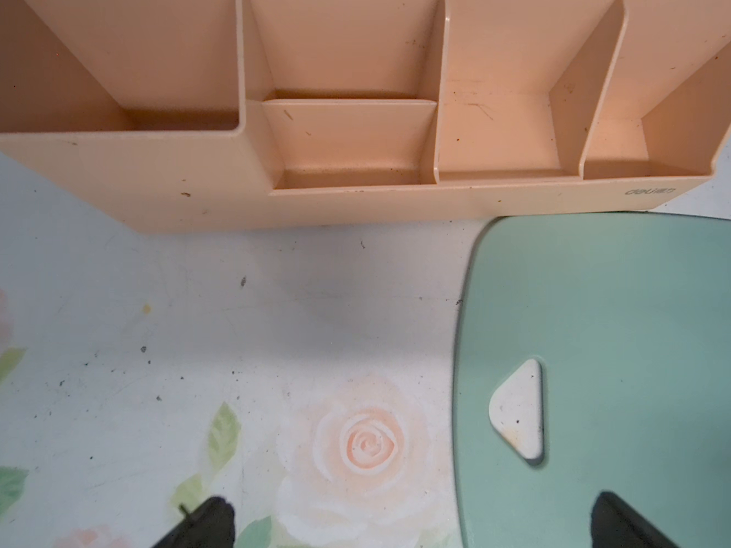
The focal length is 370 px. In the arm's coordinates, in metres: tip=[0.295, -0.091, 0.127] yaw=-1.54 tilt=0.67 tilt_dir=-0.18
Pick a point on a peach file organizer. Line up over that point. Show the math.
Peach file organizer: pixel (351, 109)
Going straight down, the gripper lands at: (381, 415)
Offset right in the picture ≈ -0.020 m
Offset up in the picture ≈ 0.134 m
Picture right, in the arm's axes = (cos(yaw), sin(yaw)) = (cos(-1.54), sin(-1.54)) = (0.031, -1.000)
Picture up, in the arm's axes = (-sin(yaw), cos(yaw)) = (1.000, 0.031)
Move = offset right × picture right + offset up × picture up = -0.020 × (0.031, -1.000) + 0.134 × (1.000, 0.031) = (0.133, 0.024) m
Goal = tip + move = (0.295, -0.091) + (0.133, 0.024) = (0.428, -0.067) m
Length of the move = √(0.133² + 0.024²) = 0.135 m
Lined up already (within 0.02 m)? 0.135 ≥ 0.02, so no
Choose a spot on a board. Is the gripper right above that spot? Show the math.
Board: pixel (695, 348)
Going straight down, the gripper lands at: (381, 415)
Offset right in the picture ≈ 0.206 m
Offset up in the picture ≈ 0.034 m
Picture right, in the arm's axes = (cos(yaw), sin(yaw)) = (cos(-1.54), sin(-1.54)) = (0.031, -1.000)
Picture up, in the arm's axes = (-sin(yaw), cos(yaw)) = (1.000, 0.031)
Move = offset right × picture right + offset up × picture up = 0.206 × (0.031, -1.000) + 0.034 × (1.000, 0.031) = (0.040, -0.205) m
Goal = tip + move = (0.295, -0.091) + (0.040, -0.205) = (0.335, -0.296) m
Length of the move = √(0.040² + (-0.205)²) = 0.209 m
Lined up (within 0.02 m)? 0.209 ≥ 0.02, so no
